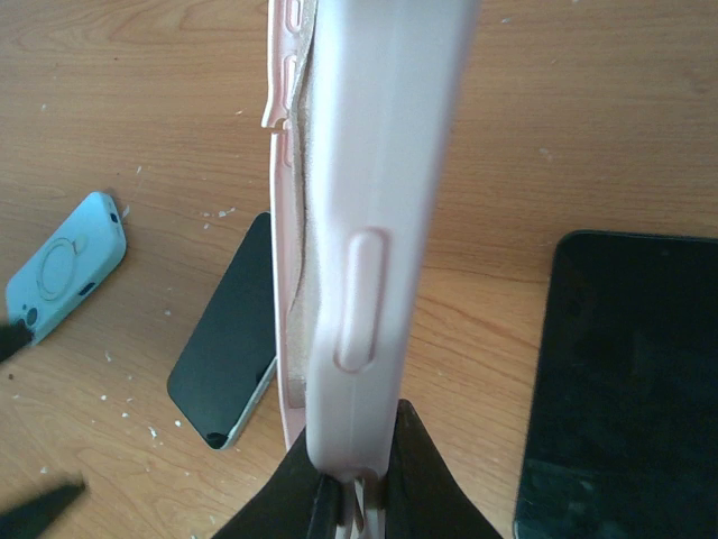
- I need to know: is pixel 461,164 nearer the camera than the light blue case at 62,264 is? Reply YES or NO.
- YES
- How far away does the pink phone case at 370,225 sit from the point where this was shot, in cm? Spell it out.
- Five centimetres
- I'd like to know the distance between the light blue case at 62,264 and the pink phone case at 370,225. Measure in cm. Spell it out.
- Forty-two centimetres
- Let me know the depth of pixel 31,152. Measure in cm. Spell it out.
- Forty-seven centimetres
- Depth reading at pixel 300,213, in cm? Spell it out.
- Ten centimetres
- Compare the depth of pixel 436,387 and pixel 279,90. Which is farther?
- Pixel 436,387
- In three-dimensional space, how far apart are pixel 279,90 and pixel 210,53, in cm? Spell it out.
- Thirty-two centimetres
